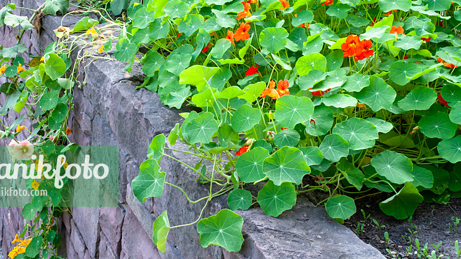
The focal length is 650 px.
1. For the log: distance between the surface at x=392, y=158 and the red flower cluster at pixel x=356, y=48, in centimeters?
26.9
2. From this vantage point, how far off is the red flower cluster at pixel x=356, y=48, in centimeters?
147.7
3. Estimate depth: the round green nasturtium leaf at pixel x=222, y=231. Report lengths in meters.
1.294
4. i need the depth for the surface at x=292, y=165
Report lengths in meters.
1.303
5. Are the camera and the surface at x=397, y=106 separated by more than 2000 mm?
No
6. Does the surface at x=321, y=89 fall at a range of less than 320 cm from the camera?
Yes
